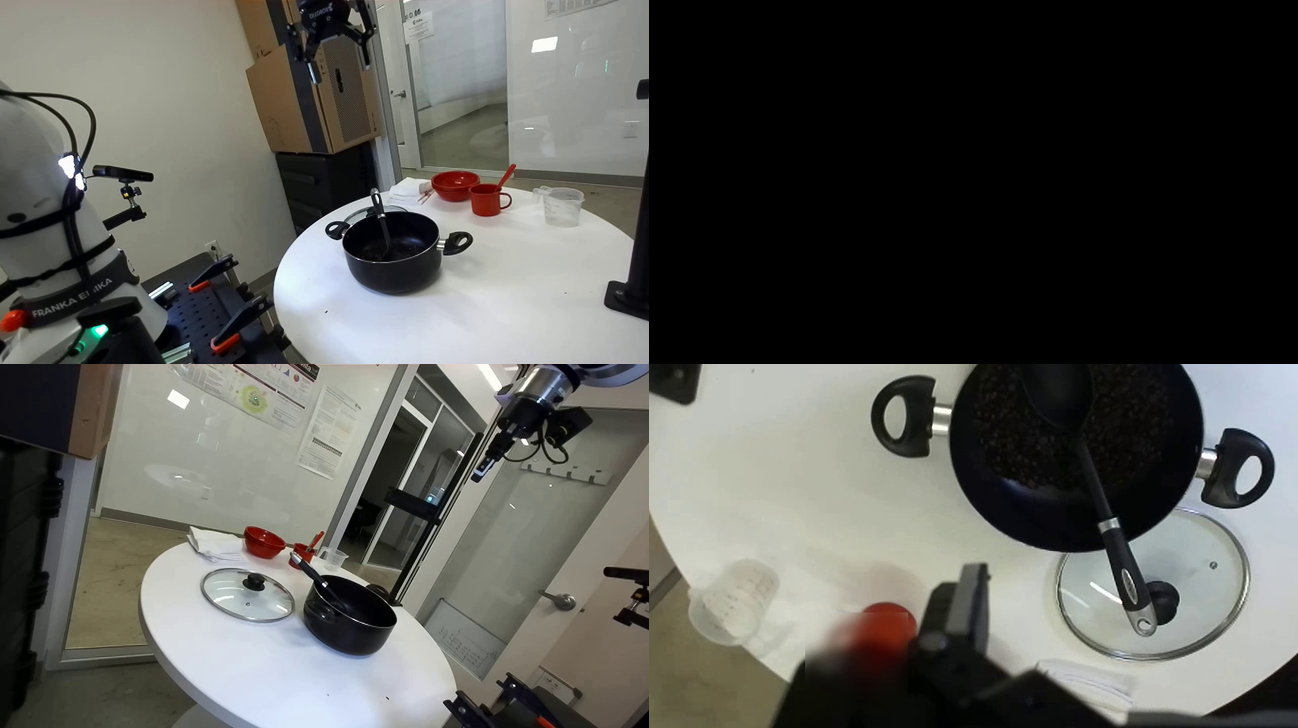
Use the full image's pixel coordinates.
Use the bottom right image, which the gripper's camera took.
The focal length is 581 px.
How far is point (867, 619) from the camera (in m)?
0.767
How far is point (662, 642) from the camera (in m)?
1.857
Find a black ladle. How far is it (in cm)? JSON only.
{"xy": [1094, 479], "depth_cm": 59.2}
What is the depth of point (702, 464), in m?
0.685
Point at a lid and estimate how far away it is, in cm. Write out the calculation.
Position in the image: (1197, 594)
Endpoints: (1068, 627), (1246, 556)
Span in pixels = √((1246 − 1068)² + (627 − 556)²) = 192 px
Real span ≈ 24.8 cm
Depth = focal length × real span ÷ span in pixels = 581 × 24.8 ÷ 192 = 75.0 cm
